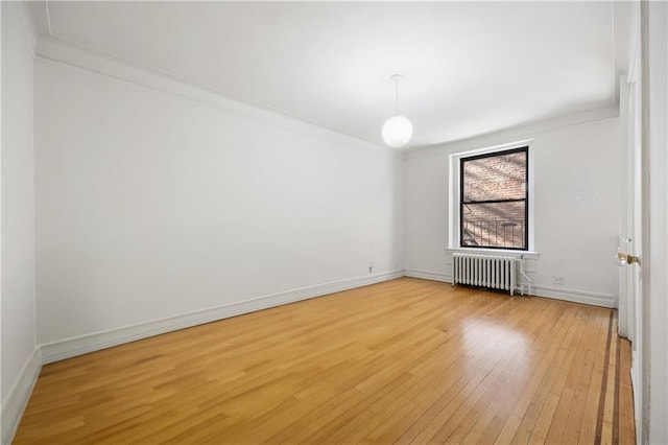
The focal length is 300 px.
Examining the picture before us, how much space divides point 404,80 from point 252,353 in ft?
10.9

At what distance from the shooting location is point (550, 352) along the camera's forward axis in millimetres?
2789

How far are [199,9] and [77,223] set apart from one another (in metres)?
2.20

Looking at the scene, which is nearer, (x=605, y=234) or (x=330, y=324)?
(x=330, y=324)

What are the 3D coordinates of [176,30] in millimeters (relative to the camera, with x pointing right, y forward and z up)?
(-1369, 2604, 1670)

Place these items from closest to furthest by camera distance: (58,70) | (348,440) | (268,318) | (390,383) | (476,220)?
1. (348,440)
2. (390,383)
3. (58,70)
4. (268,318)
5. (476,220)

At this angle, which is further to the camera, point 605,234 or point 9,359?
point 605,234

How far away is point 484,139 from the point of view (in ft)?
18.4

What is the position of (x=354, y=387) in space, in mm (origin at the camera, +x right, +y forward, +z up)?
(151, 2215, -1219)

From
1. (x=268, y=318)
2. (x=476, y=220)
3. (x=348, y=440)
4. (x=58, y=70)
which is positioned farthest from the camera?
(x=476, y=220)

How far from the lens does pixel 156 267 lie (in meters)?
3.28

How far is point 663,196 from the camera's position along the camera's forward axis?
77cm

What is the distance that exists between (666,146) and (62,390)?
350 cm

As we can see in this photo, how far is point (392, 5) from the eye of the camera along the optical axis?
230cm

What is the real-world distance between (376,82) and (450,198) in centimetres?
347

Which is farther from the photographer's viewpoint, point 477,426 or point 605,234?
point 605,234

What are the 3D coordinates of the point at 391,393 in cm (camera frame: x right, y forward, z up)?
(41, 212, -121)

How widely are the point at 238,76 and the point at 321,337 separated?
3048 mm

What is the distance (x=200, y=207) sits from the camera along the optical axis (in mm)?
3629

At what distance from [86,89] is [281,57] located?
6.21ft

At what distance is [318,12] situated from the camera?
2381 millimetres

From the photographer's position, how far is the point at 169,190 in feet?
11.1

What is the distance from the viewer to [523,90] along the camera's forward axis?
12.2 feet
